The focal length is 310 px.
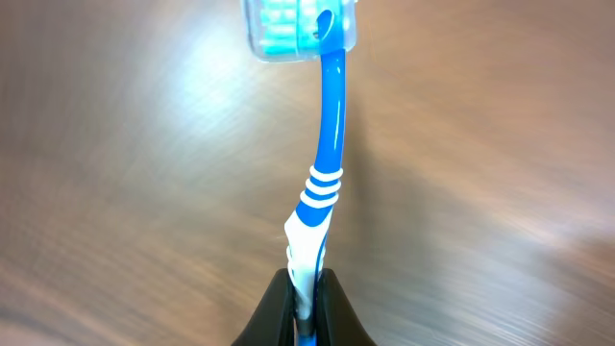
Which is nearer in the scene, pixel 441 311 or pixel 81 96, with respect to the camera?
pixel 81 96

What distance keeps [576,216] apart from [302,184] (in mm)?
184

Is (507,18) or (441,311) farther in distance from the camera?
(441,311)

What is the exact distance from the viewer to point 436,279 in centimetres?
20.5

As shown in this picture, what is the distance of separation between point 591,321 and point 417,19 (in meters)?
0.237

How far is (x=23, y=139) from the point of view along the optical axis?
18.0cm

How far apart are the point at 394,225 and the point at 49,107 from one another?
217 millimetres

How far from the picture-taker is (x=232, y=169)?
0.618 ft

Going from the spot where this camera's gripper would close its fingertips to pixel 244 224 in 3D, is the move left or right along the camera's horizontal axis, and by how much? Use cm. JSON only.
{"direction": "left", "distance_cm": 3.8}

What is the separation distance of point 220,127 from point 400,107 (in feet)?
0.357

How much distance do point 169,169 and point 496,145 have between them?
203mm

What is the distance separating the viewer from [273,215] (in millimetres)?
193

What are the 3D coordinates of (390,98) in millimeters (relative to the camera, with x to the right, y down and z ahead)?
(50, -46, 189)

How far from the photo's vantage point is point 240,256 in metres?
0.195

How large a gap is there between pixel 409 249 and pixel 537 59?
14.3 centimetres

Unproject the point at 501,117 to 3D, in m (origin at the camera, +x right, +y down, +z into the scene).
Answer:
(0.121, -0.035, 0.194)

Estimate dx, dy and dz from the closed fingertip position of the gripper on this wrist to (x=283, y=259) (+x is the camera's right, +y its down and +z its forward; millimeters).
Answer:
(-14, 21, 102)

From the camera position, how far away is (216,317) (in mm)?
199

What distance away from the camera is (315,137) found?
18.9 cm

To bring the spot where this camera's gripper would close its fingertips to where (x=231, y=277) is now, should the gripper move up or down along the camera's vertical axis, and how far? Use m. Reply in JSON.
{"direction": "down", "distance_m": 0.031}

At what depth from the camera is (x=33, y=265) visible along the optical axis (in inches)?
7.42

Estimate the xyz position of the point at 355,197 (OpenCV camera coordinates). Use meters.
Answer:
(0.029, 0.015, 0.195)

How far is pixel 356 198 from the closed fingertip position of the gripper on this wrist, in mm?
106

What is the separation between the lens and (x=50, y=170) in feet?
0.599
